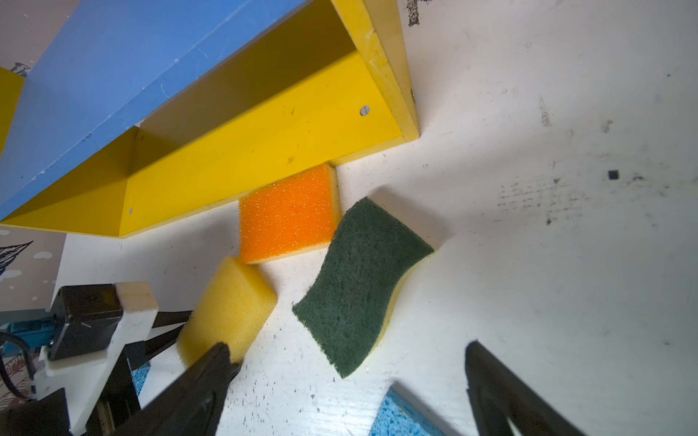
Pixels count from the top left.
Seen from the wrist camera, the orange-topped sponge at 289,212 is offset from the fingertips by 6cm to the left.
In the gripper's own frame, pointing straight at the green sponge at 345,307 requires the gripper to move down.
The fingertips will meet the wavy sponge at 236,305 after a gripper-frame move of 11cm to the left, 9cm down and 11cm forward.
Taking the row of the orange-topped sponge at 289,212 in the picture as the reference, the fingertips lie below it.
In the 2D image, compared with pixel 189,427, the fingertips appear higher.
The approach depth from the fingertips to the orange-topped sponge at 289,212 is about 15cm.
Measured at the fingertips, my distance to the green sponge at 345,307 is 9cm.
